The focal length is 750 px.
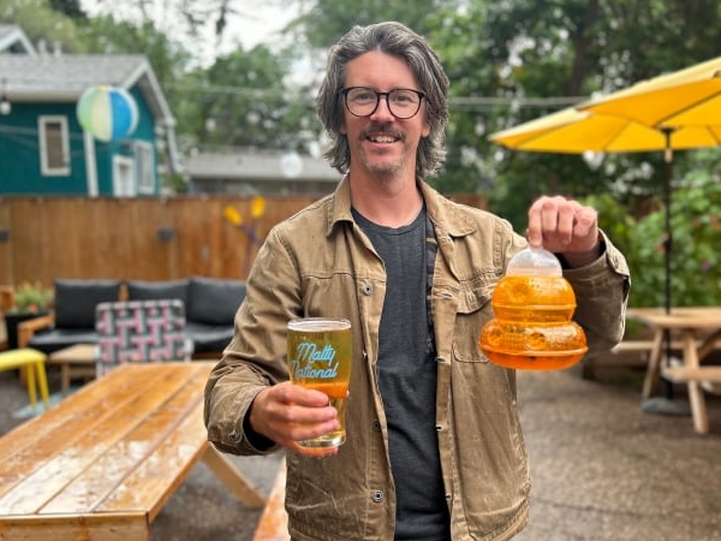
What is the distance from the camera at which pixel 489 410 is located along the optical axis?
52.3 inches

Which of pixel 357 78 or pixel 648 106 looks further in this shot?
pixel 648 106

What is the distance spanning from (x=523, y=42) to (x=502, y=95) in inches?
33.2

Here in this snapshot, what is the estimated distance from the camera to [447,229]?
53.8 inches

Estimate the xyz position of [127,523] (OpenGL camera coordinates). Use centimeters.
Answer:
(-68, -74, -223)

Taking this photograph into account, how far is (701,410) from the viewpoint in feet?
17.6

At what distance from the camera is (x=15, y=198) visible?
10921 millimetres

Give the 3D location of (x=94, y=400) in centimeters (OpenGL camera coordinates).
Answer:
(-133, -65, -382)

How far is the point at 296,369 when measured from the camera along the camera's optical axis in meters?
1.11

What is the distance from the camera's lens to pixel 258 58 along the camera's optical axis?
92.6ft

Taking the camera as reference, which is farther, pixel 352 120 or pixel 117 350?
pixel 117 350

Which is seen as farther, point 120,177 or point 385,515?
point 120,177

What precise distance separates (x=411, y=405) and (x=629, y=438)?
449 centimetres

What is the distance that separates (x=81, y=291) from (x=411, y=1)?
605 inches

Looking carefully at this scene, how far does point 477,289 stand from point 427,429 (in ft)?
0.87

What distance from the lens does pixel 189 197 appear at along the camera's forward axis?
1086cm

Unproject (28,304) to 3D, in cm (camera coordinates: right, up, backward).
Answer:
(-363, -38, -842)

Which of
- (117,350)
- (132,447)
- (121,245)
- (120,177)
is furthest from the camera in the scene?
(120,177)

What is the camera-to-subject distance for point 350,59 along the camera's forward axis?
1345mm

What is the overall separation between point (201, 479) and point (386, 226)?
385 cm

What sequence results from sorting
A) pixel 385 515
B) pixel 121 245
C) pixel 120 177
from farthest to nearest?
1. pixel 120 177
2. pixel 121 245
3. pixel 385 515

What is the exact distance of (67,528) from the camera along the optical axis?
2238 mm

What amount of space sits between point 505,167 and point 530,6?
230cm
